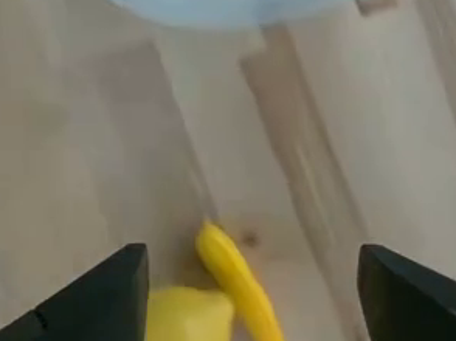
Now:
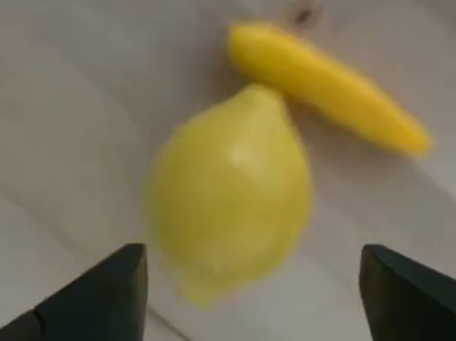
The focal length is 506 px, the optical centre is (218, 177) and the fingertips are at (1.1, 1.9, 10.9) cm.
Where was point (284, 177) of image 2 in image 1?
out of view
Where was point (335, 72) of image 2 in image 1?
[255, 290]
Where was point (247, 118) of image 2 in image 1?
[208, 307]
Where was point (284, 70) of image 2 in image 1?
[229, 274]
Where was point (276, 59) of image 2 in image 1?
[227, 265]
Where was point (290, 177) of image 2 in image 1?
out of view
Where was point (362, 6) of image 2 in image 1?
[286, 253]
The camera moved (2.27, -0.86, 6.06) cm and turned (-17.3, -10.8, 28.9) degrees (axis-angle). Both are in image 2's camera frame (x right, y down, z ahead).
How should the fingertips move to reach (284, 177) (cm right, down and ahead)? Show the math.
In image 1: out of view, so can't triangulate
Estimated depth ≈ 12.2 cm
Right of the camera = (x − centre x) × depth / focal length = (284 − 218) × 12.2 / 506 = 1.6 cm
Down from the camera = (y − centre y) × depth / focal length = (177 − 177) × 12.2 / 506 = 0.0 cm
From the fingertips = (right, down, depth) − fingertips = (1.6, 0.0, 12.2) − (1.1, 1.9, 10.9) = (0.5, -1.9, 1.3) cm
If I closed now, would that point be between the fingertips? no
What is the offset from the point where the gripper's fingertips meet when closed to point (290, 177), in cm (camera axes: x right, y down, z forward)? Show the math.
In image 1: out of view, so can't triangulate
Estimated depth ≈ 12.3 cm
Right of the camera = (x − centre x) × depth / focal length = (290 − 218) × 12.3 / 506 = 1.8 cm
Down from the camera = (y − centre y) × depth / focal length = (177 − 177) × 12.3 / 506 = 0.0 cm
From the fingertips = (right, down, depth) − fingertips = (1.8, 0.0, 12.3) − (1.1, 1.9, 10.9) = (0.7, -1.9, 1.4) cm
If I closed now, would that point be between the fingertips? no
